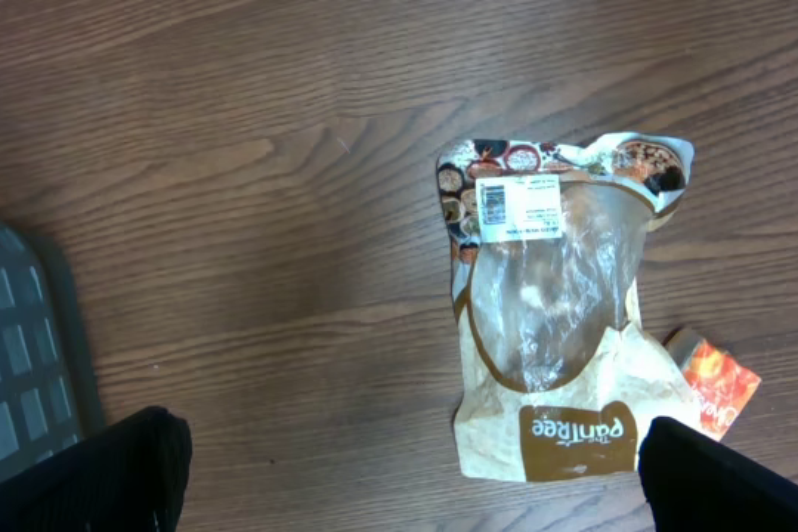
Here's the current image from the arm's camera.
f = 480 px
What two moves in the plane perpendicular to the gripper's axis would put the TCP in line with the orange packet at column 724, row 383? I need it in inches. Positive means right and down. 7.7, 4.8
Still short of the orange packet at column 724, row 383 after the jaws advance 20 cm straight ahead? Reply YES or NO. NO.
